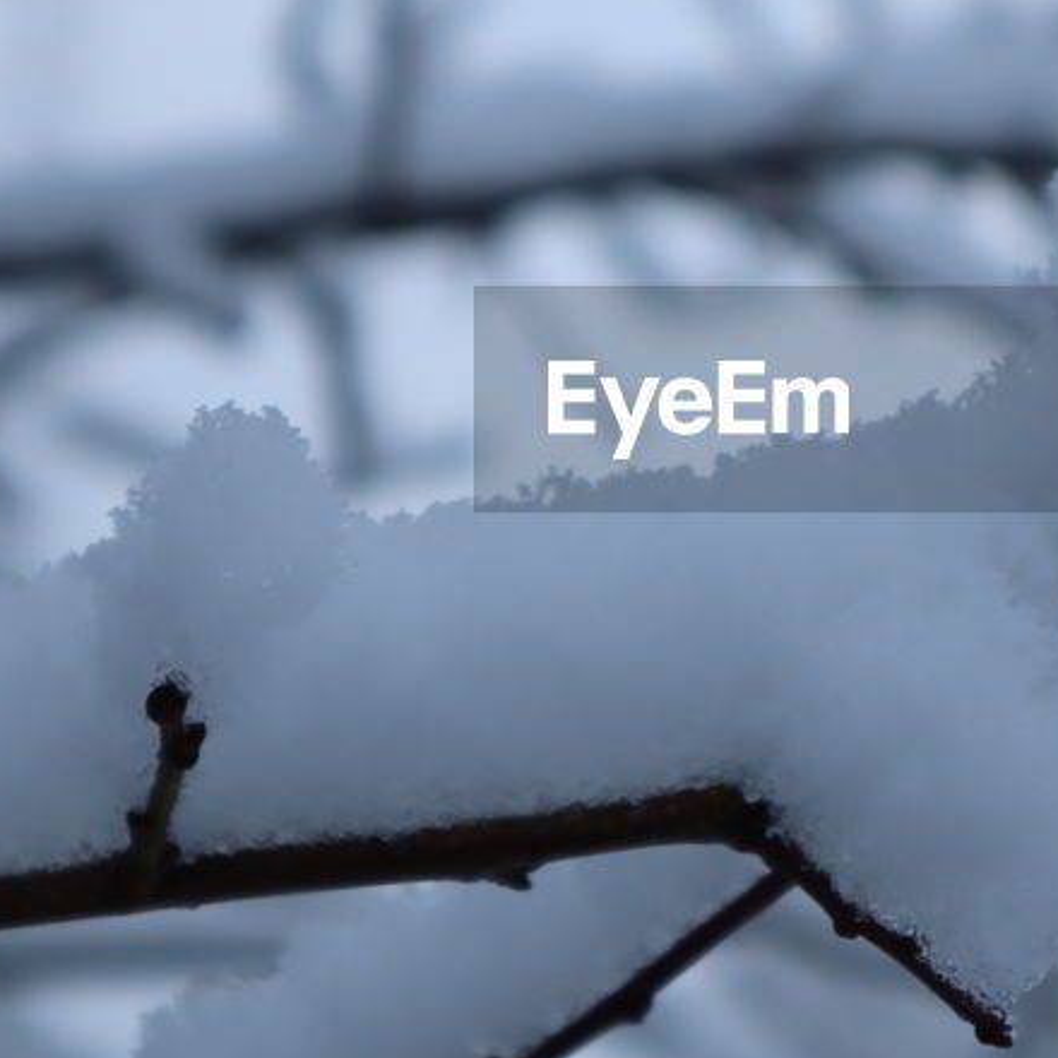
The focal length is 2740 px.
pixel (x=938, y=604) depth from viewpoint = 13.3 inches
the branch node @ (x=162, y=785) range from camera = 12.1 inches
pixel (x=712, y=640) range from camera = 13.3 inches
